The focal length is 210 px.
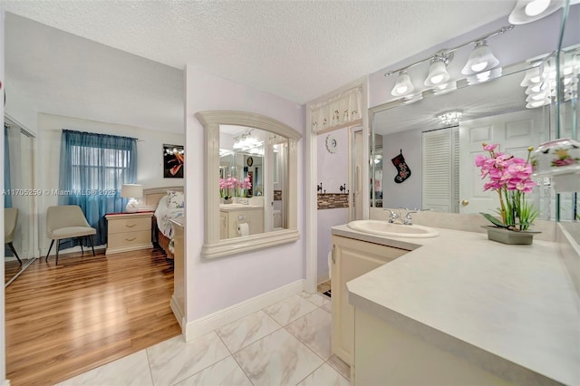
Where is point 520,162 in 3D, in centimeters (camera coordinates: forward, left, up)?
(109, -120, 16)

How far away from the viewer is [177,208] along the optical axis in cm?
402

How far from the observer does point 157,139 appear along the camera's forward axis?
14.8 feet

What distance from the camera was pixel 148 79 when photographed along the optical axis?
2389 mm

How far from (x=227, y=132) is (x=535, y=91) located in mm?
2150

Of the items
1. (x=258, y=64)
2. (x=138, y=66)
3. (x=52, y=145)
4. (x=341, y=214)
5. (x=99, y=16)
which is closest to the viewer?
(x=99, y=16)

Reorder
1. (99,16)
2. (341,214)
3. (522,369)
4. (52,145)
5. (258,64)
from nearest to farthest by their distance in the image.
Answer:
1. (522,369)
2. (99,16)
3. (258,64)
4. (341,214)
5. (52,145)

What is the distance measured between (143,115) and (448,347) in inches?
179

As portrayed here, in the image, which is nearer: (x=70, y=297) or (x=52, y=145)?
(x=70, y=297)

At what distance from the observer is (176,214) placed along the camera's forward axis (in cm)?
350

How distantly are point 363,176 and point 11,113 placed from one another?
4299 mm

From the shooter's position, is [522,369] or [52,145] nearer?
[522,369]

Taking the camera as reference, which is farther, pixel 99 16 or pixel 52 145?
pixel 52 145

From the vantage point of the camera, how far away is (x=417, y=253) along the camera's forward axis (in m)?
0.92

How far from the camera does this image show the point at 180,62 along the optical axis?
171cm

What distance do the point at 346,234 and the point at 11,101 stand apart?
431cm

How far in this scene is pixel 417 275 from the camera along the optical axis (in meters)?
0.68

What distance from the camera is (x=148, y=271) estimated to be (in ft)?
9.93

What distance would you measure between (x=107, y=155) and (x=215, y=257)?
12.3 feet

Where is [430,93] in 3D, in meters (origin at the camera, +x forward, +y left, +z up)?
(1.55, -1.05, 0.74)

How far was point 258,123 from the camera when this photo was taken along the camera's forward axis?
2107mm

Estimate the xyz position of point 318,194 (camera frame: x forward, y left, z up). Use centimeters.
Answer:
(273, -37, -2)
